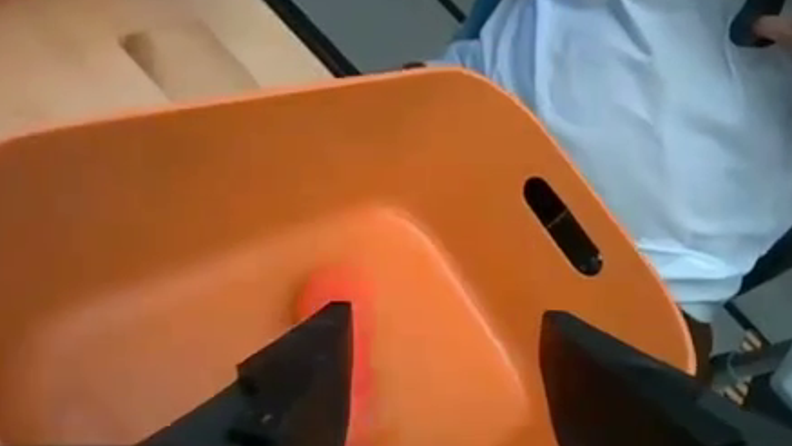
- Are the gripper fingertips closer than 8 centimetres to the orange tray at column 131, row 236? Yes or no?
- No
